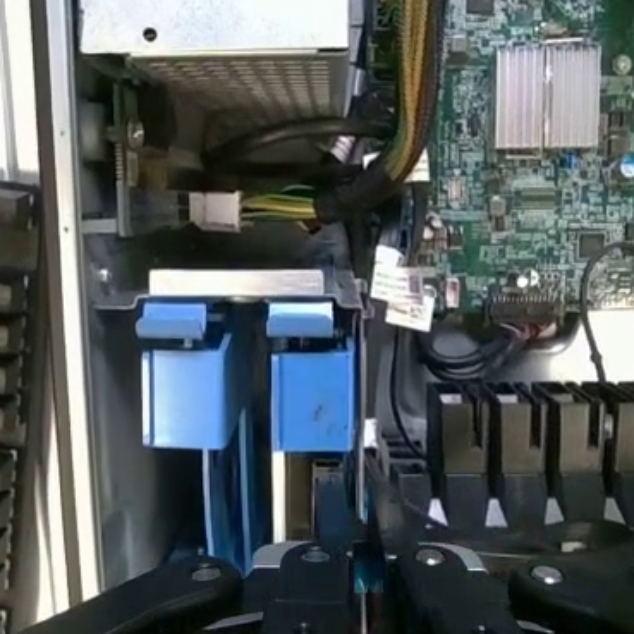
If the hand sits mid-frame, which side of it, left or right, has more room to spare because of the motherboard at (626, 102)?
Left.
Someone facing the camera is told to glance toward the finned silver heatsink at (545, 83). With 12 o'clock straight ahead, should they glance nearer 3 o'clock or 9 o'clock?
9 o'clock.
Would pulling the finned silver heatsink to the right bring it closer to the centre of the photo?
No.
